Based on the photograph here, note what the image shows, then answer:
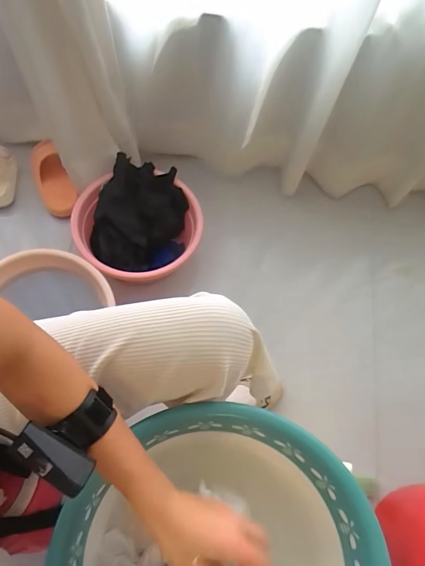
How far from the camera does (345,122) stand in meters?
0.993

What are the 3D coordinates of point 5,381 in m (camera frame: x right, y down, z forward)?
(-0.173, 0.082, 0.279)

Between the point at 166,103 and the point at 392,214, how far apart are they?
70.8cm

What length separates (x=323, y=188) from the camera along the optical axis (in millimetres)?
1136

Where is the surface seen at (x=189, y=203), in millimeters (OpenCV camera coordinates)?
(-65, -179, 944)

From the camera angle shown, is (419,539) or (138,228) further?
(138,228)

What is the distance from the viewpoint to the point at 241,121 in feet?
3.216

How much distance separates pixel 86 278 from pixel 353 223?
0.825 meters

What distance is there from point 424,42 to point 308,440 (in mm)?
832

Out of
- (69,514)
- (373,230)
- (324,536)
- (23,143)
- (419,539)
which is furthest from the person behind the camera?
(373,230)

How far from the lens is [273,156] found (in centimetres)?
105.6

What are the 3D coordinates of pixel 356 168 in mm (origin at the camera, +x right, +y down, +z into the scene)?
(367, -281, 1083)

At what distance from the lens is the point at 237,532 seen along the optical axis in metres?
0.316

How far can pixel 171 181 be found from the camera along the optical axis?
3.069 ft

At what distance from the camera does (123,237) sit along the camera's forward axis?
2.724ft

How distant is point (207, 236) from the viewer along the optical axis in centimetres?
127.7

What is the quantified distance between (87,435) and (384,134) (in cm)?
99.8

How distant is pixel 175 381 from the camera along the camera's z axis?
386mm

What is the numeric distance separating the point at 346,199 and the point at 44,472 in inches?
43.16

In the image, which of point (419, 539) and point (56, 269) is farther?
point (56, 269)

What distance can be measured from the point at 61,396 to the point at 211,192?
908 millimetres

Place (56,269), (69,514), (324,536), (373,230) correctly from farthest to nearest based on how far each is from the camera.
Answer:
(373,230)
(56,269)
(324,536)
(69,514)

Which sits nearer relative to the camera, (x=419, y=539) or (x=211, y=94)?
(x=419, y=539)
